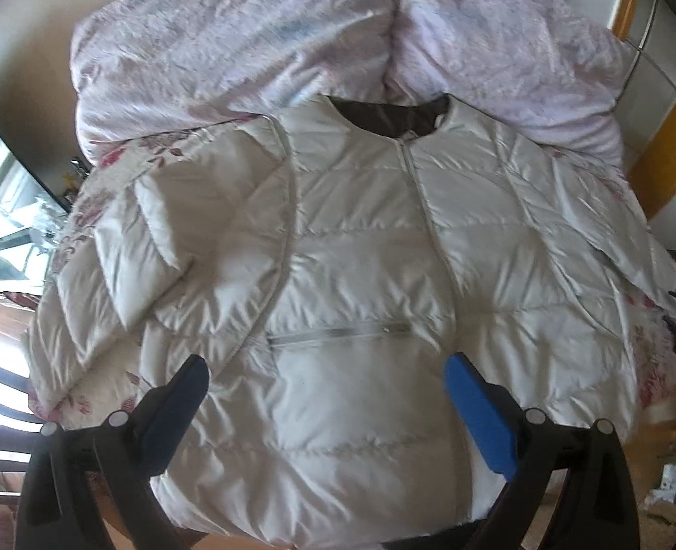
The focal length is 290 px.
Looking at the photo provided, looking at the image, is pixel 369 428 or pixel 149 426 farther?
pixel 369 428

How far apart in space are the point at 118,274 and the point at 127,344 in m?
0.08

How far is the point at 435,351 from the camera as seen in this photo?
227 mm

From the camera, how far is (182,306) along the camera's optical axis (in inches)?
10.25

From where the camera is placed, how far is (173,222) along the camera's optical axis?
0.27m

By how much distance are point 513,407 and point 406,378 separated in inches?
5.79

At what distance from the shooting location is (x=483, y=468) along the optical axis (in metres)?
0.18

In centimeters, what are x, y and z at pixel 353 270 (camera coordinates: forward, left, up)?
(25.1, -1.4, 0.4)

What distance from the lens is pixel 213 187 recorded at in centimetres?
31.8

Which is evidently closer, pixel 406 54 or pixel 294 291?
pixel 294 291

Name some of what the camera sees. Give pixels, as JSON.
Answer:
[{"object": "flowered bedspread", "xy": [75, 215]}]

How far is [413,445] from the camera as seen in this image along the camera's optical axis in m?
0.19

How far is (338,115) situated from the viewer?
0.37 m

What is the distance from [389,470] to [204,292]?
233mm

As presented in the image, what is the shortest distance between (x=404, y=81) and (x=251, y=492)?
1.834 feet

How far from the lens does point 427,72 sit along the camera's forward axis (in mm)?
365

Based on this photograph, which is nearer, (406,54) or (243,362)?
(243,362)

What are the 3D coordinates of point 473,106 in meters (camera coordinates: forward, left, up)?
(0.385, -0.230, 0.282)
